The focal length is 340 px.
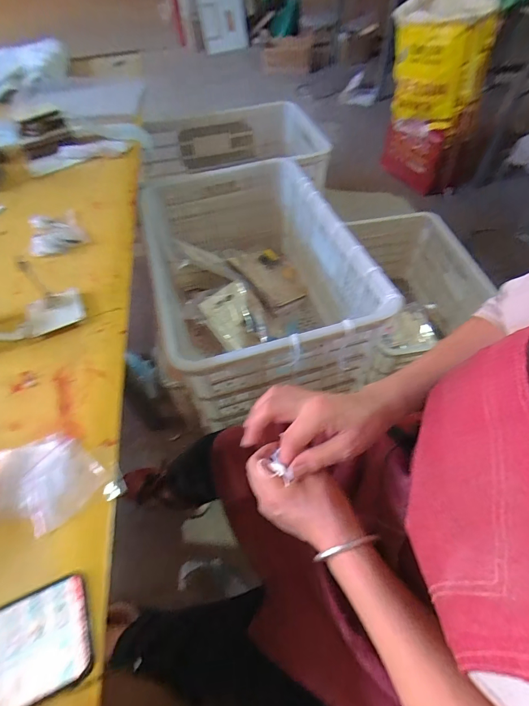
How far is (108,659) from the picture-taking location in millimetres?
672

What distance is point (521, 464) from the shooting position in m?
0.222

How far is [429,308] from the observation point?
3.857 feet

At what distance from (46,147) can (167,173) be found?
1.865ft

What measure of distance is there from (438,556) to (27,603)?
1.119ft

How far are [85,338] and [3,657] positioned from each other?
1.105 ft

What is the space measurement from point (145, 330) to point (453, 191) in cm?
179.1

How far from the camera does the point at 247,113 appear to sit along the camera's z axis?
115.2 centimetres

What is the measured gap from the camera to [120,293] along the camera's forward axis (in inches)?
21.24

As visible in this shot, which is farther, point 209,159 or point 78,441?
point 209,159

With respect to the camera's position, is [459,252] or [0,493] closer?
[0,493]

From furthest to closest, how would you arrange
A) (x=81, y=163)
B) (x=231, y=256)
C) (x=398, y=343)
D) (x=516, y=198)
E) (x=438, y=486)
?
(x=516, y=198) → (x=398, y=343) → (x=231, y=256) → (x=81, y=163) → (x=438, y=486)

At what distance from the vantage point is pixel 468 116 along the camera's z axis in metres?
1.547

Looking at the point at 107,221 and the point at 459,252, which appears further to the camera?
the point at 459,252

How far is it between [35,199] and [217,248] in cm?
52.8

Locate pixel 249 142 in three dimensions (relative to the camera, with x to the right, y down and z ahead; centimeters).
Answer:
(-5.6, -78.9, 127.7)

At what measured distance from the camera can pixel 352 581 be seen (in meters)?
0.315

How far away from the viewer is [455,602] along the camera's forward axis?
8.93 inches

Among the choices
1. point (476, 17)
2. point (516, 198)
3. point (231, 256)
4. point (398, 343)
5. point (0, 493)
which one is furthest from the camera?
point (516, 198)

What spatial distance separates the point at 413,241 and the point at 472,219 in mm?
462

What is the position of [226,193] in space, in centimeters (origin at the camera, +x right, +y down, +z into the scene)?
(-10.8, -45.6, 97.4)

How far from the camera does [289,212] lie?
0.975 meters

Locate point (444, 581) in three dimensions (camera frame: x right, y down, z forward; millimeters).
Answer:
(126, 161, 239)
